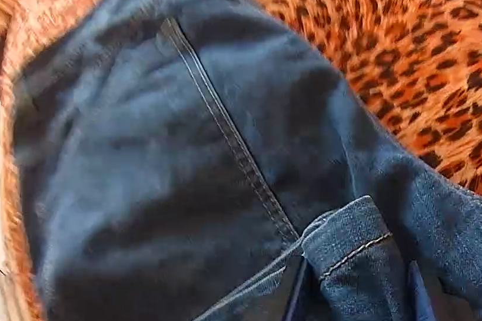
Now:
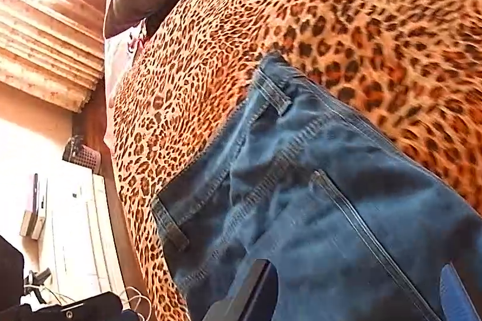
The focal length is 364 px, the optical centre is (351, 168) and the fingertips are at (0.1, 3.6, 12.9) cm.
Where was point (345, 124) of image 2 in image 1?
out of view
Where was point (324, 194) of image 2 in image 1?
[170, 44]
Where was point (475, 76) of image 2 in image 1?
out of view
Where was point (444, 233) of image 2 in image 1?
[288, 84]
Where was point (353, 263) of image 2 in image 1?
[181, 116]
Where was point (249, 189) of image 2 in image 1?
[101, 50]
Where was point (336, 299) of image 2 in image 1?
[155, 161]
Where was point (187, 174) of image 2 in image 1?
[53, 46]
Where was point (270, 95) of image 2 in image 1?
out of view
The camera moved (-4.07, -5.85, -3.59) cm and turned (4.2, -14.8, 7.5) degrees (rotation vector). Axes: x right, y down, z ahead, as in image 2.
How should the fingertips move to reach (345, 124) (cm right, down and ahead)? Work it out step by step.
In image 1: out of view, so can't triangulate
Depth by eye ≈ 23.9 cm
Right of the camera = (x - centre x) × depth / focal length = (345 - 351) × 23.9 / 364 = -0.4 cm
Down from the camera = (y - centre y) × depth / focal length = (124 - 168) × 23.9 / 364 = -2.9 cm
From the fingertips = (right, down, depth) - fingertips = (-0.4, -2.9, 23.9) - (0.1, 3.6, 12.9) = (-0.5, -6.5, 11.0) cm
Is that point where the fingertips would close? no
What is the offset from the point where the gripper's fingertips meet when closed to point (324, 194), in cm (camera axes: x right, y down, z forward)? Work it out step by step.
In image 1: (170, 44)
Lens distortion: too large to triangulate
Depth by eye ≈ 22.8 cm
Right of the camera = (x - centre x) × depth / focal length = (324 - 351) × 22.8 / 364 = -1.7 cm
Down from the camera = (y - centre y) × depth / focal length = (194 - 168) × 22.8 / 364 = 1.6 cm
From the fingertips = (right, down, depth) - fingertips = (-1.7, 1.6, 22.8) - (0.1, 3.6, 12.9) = (-1.8, -2.0, 9.9) cm
Is that point where the fingertips would close? no
